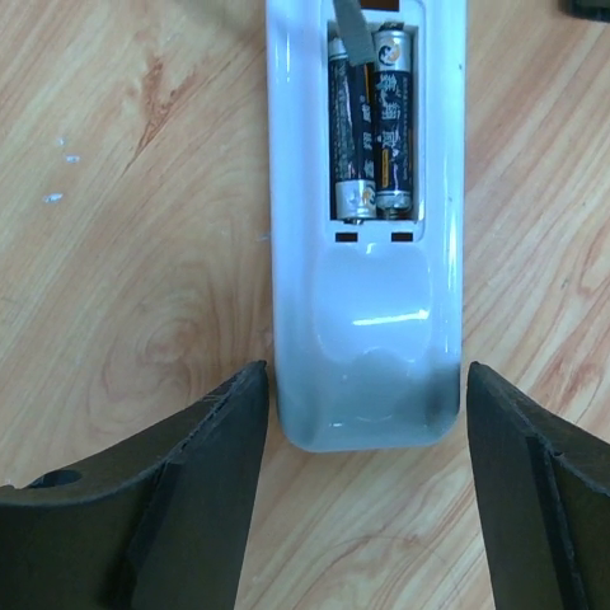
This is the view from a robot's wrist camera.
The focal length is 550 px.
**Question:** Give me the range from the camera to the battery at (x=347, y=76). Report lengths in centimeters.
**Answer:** The battery at (x=347, y=76) sits about 13.0 centimeters away.

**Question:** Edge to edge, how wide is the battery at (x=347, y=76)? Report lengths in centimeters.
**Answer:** roughly 1.0 centimeters

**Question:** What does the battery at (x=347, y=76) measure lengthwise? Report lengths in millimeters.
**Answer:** I'd guess 38 millimeters.

